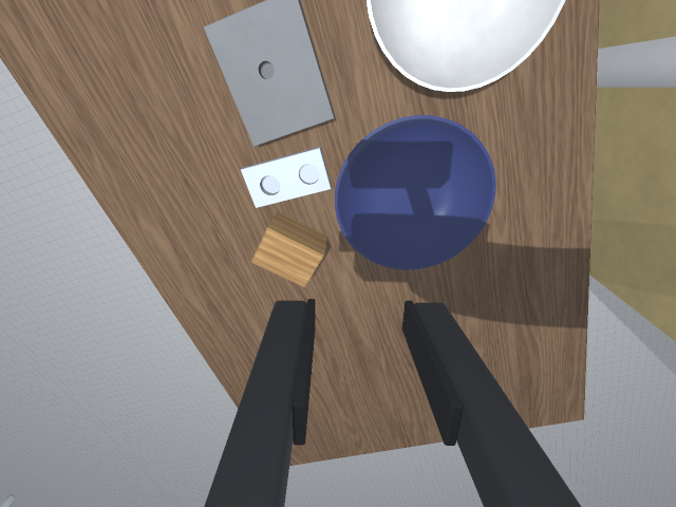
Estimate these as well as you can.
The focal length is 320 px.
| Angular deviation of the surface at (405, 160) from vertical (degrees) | 90 degrees |
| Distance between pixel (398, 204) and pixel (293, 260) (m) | 0.131 m |
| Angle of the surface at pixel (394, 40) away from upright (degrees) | 41 degrees |
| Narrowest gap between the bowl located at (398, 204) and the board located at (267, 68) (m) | 0.035 m |
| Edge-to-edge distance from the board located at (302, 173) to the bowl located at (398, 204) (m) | 0.018 m |
